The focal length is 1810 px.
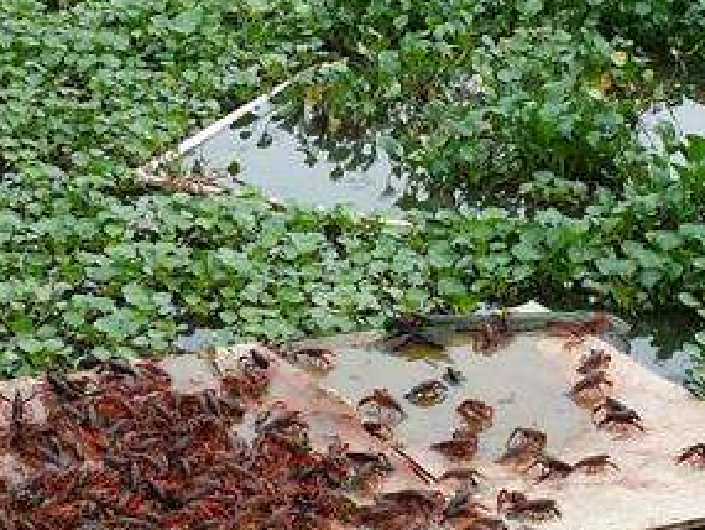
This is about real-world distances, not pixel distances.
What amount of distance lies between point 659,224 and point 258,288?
1569 millimetres

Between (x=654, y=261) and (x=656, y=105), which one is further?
(x=656, y=105)

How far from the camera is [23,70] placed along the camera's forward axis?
8.04 meters

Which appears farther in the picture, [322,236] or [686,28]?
[686,28]

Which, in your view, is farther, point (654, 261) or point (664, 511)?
point (654, 261)

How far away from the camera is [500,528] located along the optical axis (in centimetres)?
463

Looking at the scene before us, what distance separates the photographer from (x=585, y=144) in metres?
7.33

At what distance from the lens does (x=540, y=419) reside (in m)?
5.23

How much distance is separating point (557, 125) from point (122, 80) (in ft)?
6.62

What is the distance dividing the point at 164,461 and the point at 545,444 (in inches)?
42.2

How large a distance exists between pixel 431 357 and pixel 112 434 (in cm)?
115

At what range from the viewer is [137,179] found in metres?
7.09

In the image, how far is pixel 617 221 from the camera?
663 cm

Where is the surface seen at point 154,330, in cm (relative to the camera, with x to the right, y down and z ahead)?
(-65, 21, 587)

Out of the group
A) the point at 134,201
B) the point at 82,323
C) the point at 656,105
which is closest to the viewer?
the point at 82,323

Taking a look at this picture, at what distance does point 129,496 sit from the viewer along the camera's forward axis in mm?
4576

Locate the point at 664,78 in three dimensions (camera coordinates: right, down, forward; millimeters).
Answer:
(1526, -916, 8925)

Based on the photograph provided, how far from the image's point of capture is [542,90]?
782cm

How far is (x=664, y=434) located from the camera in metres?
5.14

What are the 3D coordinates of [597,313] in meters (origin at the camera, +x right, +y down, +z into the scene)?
(0.79, 0.16, 5.90)

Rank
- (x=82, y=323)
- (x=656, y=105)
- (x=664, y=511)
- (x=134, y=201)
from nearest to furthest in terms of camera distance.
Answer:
(x=664, y=511)
(x=82, y=323)
(x=134, y=201)
(x=656, y=105)

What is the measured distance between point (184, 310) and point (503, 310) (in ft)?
3.63

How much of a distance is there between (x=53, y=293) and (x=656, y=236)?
7.05ft
